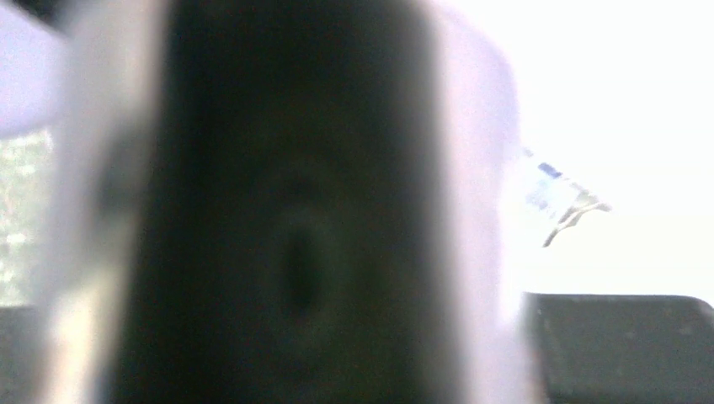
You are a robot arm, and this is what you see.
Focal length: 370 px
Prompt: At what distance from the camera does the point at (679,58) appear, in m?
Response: 0.375

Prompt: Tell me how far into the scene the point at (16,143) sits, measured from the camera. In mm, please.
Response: 433

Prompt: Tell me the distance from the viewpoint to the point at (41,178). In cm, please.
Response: 40.4

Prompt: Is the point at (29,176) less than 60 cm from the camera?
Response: Yes

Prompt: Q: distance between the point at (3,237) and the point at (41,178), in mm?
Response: 74

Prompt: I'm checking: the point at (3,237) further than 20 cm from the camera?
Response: Yes

